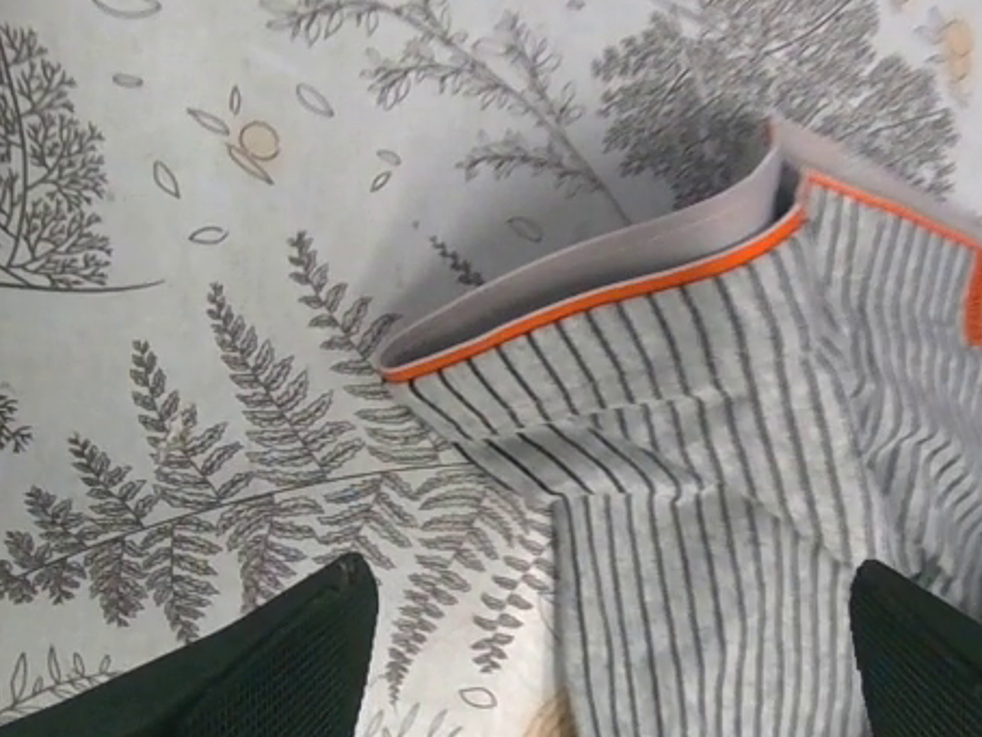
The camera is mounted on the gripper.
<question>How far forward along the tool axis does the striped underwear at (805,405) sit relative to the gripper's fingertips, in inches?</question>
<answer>2</answer>
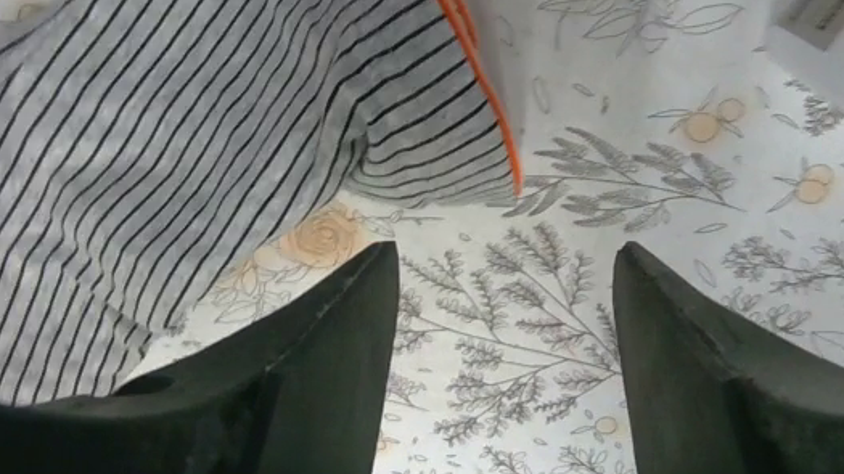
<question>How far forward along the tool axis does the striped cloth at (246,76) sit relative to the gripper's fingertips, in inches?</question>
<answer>3</answer>
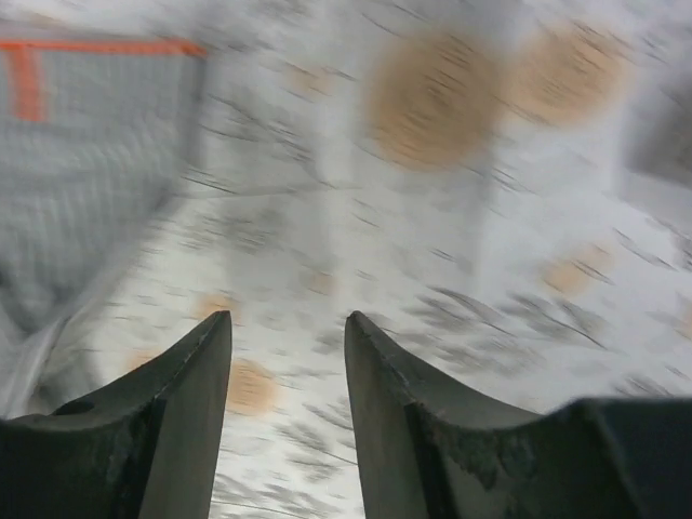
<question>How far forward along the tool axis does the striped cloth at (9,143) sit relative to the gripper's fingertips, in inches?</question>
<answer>3</answer>
